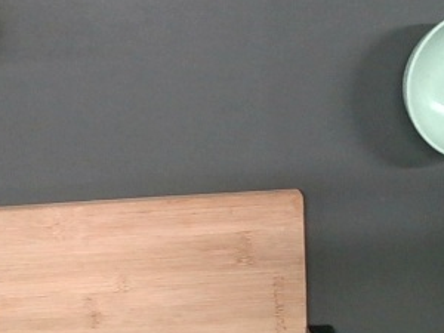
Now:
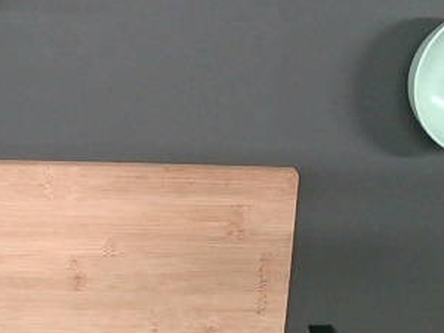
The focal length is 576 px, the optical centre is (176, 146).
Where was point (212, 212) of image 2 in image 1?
[219, 240]
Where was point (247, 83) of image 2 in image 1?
[241, 109]
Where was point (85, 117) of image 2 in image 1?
[85, 158]
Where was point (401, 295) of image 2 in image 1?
[427, 310]
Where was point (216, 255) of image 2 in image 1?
[228, 283]
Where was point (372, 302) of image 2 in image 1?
[396, 320]
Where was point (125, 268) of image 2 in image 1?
[138, 303]
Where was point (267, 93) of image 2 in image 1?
[262, 117]
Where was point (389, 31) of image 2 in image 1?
[380, 43]
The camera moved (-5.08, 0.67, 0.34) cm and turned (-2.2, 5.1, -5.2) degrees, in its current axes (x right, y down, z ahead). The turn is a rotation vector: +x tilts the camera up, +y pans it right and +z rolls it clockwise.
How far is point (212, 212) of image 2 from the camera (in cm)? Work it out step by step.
In image 1: (219, 240)
Lens distortion: small
Corrected for the turn = (219, 240) rotated by (2.2, -5.1, 5.2) degrees = (160, 218)
Shift in x = 160 − 212 = -52 px
Pixels from centre = 160 − 176 = -16 px
Depth = (focal length × move right − pixels from centre × move ahead) ÷ shift = (576 × (-5.08) − (-16) × 0.34) ÷ (-52) = (-2926.08 − (-5.44)) ÷ (-52) = -2920.64 ÷ (-52) = 56.2 cm
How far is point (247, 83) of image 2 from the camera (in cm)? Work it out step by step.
In image 1: (241, 109)
Lens distortion: small
Corrected for the turn = (241, 109) rotated by (2.2, -5.1, 5.2) degrees = (194, 91)
Shift in x = 194 − 247 = -53 px
Pixels from centre = 194 − 176 = 18 px
Depth = (focal length × move right − pixels from centre × move ahead) ÷ shift = (576 × (-5.08) − 18 × 0.34) ÷ (-53) = (-2926.08 − 6.12) ÷ (-53) = -2932.2 ÷ (-53) = 55.3 cm
